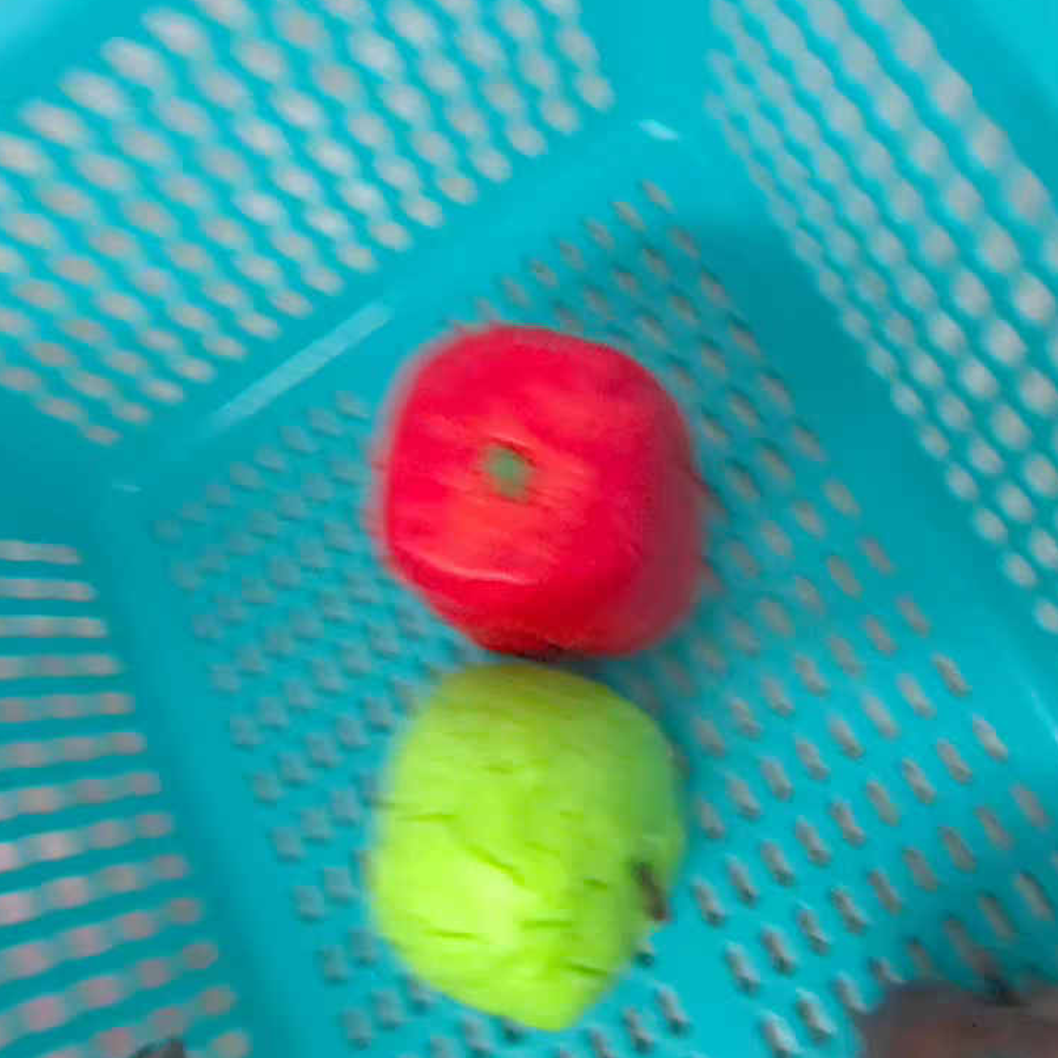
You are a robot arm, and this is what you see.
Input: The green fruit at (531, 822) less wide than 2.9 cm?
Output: no
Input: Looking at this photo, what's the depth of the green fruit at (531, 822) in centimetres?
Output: Roughly 18.4 cm from the viewpoint.
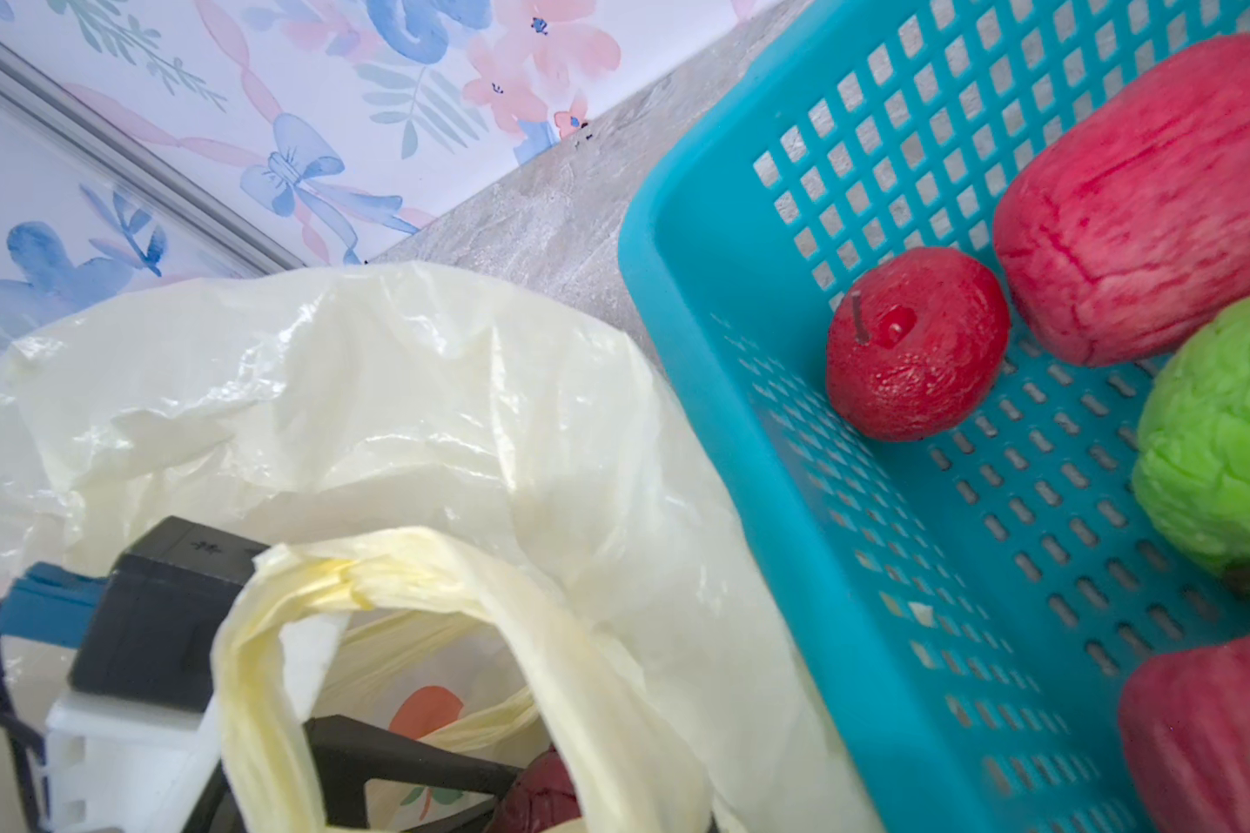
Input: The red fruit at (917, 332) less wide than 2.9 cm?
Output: no
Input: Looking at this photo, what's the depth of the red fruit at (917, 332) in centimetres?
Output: Roughly 18.3 cm from the viewpoint.
